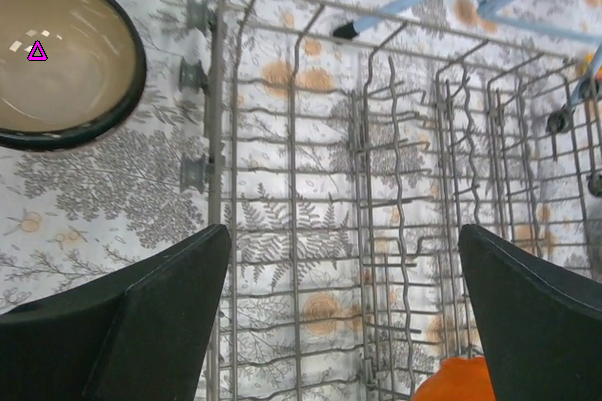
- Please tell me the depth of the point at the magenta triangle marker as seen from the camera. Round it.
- 29 cm
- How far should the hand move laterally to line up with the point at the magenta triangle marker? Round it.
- left by 23 cm
